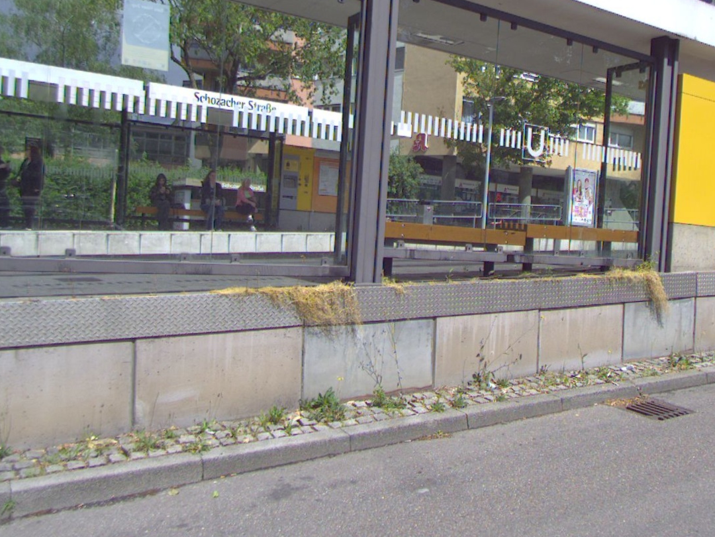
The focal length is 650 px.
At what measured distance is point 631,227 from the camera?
6884 millimetres

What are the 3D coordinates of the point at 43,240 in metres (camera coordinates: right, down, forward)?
(-5.70, -0.50, 11.86)

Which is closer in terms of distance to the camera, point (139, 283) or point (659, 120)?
point (139, 283)

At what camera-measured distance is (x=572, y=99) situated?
2927 cm

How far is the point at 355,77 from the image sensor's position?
4.98 meters

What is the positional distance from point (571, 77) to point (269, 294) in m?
6.35

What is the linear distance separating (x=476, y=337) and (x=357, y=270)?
4.23 ft

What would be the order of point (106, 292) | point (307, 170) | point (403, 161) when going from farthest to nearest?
point (403, 161), point (307, 170), point (106, 292)

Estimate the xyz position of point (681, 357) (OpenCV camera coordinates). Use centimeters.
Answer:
(328, 86, 662)

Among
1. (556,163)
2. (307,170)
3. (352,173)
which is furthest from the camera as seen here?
(556,163)

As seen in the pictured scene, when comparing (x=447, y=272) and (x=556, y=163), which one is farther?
(x=556, y=163)

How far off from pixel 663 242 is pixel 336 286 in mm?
4119

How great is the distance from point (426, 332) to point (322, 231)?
9.54m

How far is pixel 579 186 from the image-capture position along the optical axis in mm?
22086

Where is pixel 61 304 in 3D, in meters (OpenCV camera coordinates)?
(-1.78, 0.21, 3.96)

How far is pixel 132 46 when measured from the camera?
4198 mm

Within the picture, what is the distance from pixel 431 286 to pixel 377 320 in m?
0.58

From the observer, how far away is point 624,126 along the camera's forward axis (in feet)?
130

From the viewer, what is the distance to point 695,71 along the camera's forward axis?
8308mm

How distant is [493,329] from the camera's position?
5.77m

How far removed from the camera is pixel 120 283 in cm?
466

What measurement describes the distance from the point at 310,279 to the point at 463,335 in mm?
1401
